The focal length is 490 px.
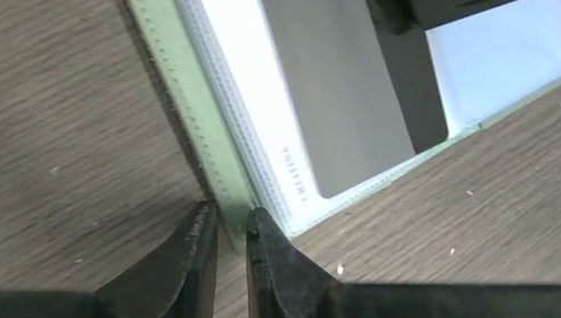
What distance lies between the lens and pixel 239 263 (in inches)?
6.17

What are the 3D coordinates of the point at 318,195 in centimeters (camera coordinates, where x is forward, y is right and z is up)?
(15.9, 1.2, -1.2)

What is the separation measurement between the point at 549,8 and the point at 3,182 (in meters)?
0.196

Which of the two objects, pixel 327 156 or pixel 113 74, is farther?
pixel 327 156

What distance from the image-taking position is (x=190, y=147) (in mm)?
145

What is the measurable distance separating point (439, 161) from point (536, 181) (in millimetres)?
51

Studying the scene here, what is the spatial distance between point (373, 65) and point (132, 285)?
109mm

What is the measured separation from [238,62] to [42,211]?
0.228 feet

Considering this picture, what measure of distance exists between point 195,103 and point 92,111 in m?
0.029

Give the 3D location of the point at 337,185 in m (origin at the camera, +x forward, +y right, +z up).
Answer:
(0.161, 0.018, -0.008)

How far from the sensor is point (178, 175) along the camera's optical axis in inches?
5.69

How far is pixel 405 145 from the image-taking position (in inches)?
6.68

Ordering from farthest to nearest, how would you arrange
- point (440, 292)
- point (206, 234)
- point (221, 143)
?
point (221, 143) → point (206, 234) → point (440, 292)

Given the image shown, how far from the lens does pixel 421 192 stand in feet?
0.602

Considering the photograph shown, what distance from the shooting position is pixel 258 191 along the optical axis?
152mm

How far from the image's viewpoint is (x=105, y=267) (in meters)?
0.139

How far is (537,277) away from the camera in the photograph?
215mm

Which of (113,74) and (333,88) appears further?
(333,88)

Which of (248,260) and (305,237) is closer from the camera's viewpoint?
(248,260)

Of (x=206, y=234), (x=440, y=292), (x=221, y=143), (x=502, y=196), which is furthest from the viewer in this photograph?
(x=502, y=196)

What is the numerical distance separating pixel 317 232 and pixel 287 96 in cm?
4.8

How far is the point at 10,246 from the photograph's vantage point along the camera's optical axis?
5.02 inches

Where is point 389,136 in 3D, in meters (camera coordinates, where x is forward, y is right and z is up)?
(0.166, 0.036, 0.008)
